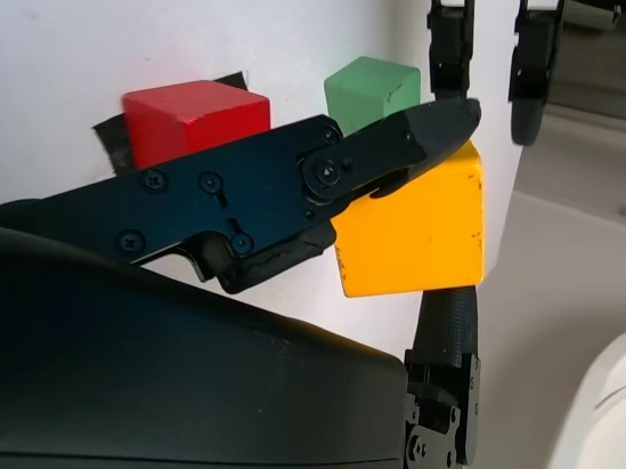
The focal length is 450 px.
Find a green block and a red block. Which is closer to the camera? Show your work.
Green block: at (373, 88), depth: about 29.4 cm
Red block: at (175, 121), depth: about 17.4 cm
Depths: 17.4 < 29.4
Closer: red block
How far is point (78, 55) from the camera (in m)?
0.17
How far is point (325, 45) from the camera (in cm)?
29.3
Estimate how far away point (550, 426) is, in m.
0.93
